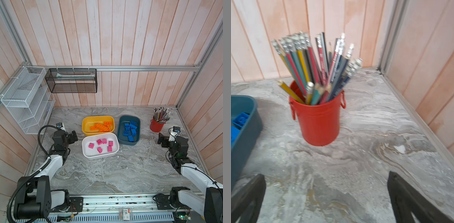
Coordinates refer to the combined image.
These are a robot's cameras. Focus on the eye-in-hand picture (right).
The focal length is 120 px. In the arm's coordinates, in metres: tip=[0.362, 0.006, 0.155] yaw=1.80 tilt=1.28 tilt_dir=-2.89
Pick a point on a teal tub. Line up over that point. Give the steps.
Teal tub: at (251, 119)
Where the gripper would land: (329, 215)
Error right in the picture ≈ -0.149 m
Error up in the picture ≈ 0.136 m
Picture right, in the arm's axes = (cos(yaw), sin(yaw)) = (cos(1.80), sin(1.80)) = (-0.227, 0.974)
Picture up, in the arm's axes = (-sin(yaw), cos(yaw)) = (-0.974, -0.227)
Move = error right * picture right + error up * picture up = -0.149 * (-0.227, 0.974) + 0.136 * (-0.974, -0.227) = (-0.099, -0.176) m
New position = tip + move = (0.362, 0.006) + (-0.099, -0.176) = (0.263, -0.170) m
Length of the move = sqrt((-0.099)^2 + (-0.176)^2) = 0.202 m
Lined up before the move (within 0.02 m)? 0.202 >= 0.02, so no
